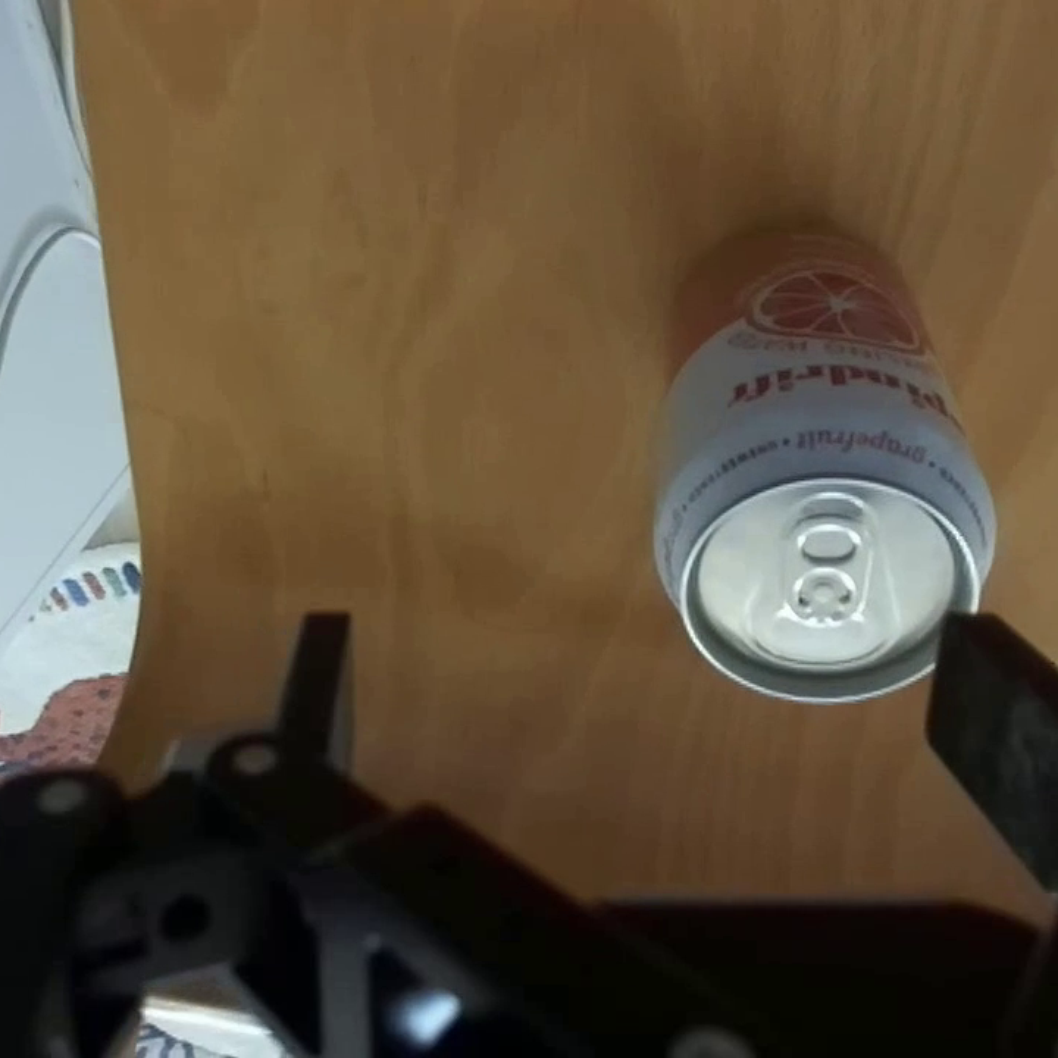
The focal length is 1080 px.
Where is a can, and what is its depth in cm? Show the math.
Location: (811, 396)
Edges: (660, 450), (986, 484)
Span in the image = √((986 - 660)² + (484 - 450)²) = 328 px
Real span ≈ 6.5 cm
Depth = focal length × real span / span in the image = 1080 × 6.5 / 328 = 21.4 cm
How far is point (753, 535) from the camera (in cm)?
21.6
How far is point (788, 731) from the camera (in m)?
0.379
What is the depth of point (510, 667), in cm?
38.6
